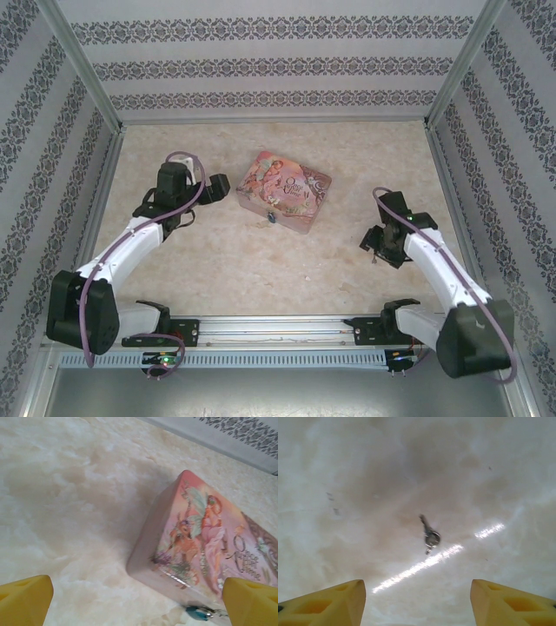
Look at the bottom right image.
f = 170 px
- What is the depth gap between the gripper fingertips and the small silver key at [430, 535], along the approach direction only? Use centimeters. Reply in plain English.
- For the fingertips to be even with the small silver key at [430, 535], the arm must advance 6.2 cm.
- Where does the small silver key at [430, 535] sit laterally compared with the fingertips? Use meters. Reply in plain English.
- The side offset from the fingertips to the small silver key at [430, 535] works out to 0.011 m to the right.
